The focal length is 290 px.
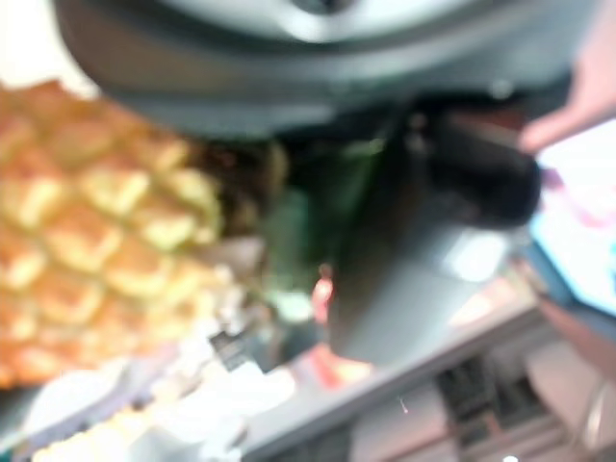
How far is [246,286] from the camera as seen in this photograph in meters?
0.110

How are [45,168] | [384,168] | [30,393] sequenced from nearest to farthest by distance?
[384,168]
[45,168]
[30,393]

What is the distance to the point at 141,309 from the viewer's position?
0.357 feet

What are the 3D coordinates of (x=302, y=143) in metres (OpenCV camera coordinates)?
(-0.006, -0.027, 0.080)

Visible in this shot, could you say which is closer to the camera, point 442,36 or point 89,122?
point 442,36

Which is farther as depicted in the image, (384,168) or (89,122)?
(89,122)

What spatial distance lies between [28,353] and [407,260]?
0.138 meters

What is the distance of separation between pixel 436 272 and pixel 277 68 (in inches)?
1.92

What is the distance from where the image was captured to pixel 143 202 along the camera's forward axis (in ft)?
0.327

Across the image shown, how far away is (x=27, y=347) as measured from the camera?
0.104m

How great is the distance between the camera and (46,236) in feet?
0.310

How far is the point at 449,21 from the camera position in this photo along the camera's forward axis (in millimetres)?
42

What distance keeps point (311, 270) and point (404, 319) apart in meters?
0.038

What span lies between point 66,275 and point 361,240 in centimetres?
10.0

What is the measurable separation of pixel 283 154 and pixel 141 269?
65mm

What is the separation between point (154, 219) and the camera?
0.101m

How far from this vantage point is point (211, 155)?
0.104 m

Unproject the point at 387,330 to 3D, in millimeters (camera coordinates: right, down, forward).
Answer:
(18, 25, 81)

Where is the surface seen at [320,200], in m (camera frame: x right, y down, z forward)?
(-0.001, -0.015, 0.101)

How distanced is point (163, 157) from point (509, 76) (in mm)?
100

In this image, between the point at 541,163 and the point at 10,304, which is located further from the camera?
the point at 10,304

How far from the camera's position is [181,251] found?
106mm

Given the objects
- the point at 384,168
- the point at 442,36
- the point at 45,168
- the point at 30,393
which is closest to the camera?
the point at 442,36
